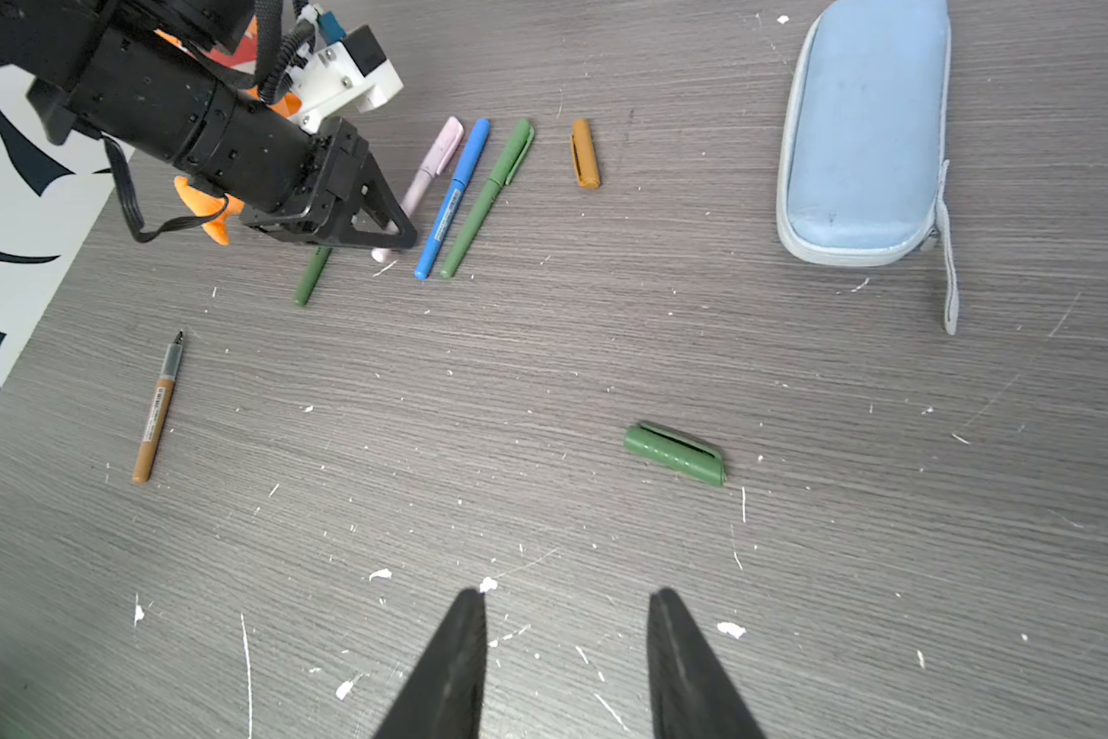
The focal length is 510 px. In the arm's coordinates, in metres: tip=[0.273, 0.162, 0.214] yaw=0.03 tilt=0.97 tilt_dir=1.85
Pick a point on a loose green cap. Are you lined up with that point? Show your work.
Loose green cap: at (675, 451)
Spot straight below the gripper: (697, 594)
Gap right in the picture: about -0.004 m
Gap up in the picture: about 0.068 m
Picture right, in the arm's axes = (cos(yaw), sin(yaw)) = (cos(0.03), sin(0.03)) = (1.000, 0.030)
Picture up, in the arm's axes = (-sin(yaw), cos(yaw)) = (-0.030, 1.000)
Move = gap right * picture right + gap up * picture up = -0.004 * (1.000, 0.030) + 0.068 * (-0.030, 1.000) = (-0.006, 0.068) m
Target = tip + move = (0.273, 0.162) + (-0.006, 0.068) = (0.267, 0.230) m
Distance to move = sqrt((-0.006)^2 + 0.068^2) = 0.068 m
Lined up (within 0.02 m)? 0.068 >= 0.02, so no
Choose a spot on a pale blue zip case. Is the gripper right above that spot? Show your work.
Pale blue zip case: at (866, 127)
Spot straight below the gripper: (697, 594)
Gap right in the picture: about 0.126 m
Gap up in the picture: about 0.221 m
Picture right, in the arm's axes = (cos(yaw), sin(yaw)) = (cos(0.03), sin(0.03)) = (1.000, 0.030)
Picture up, in the arm's axes = (-sin(yaw), cos(yaw)) = (-0.030, 1.000)
Move = gap right * picture right + gap up * picture up = 0.126 * (1.000, 0.030) + 0.221 * (-0.030, 1.000) = (0.119, 0.225) m
Target = tip + move = (0.273, 0.162) + (0.119, 0.225) = (0.392, 0.387) m
Distance to move = sqrt(0.119^2 + 0.225^2) = 0.255 m
Lined up (within 0.02 m)? 0.255 >= 0.02, so no
